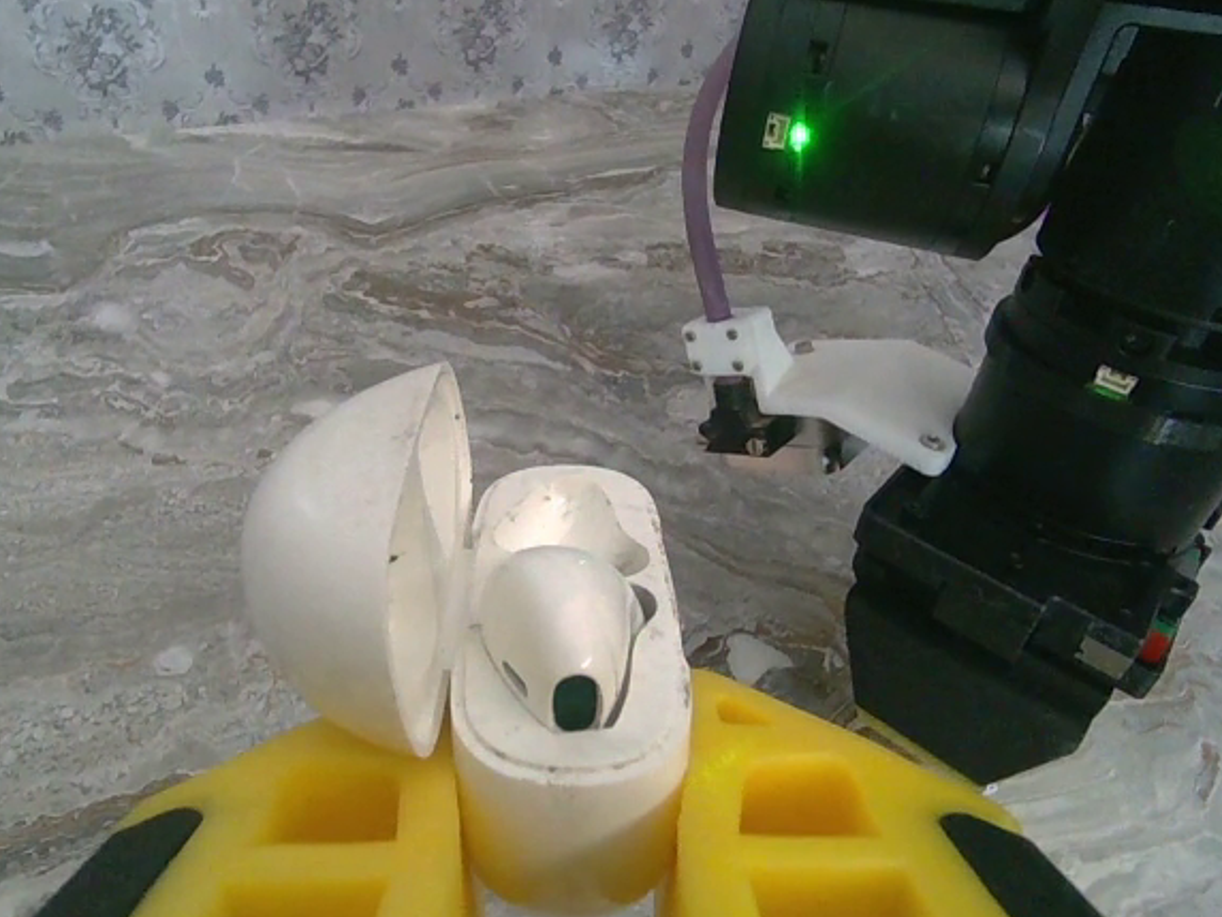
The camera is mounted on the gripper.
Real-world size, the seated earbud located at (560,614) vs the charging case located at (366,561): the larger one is the charging case.
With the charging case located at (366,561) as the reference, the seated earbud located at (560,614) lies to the right in the picture.
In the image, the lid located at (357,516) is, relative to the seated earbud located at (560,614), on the left.
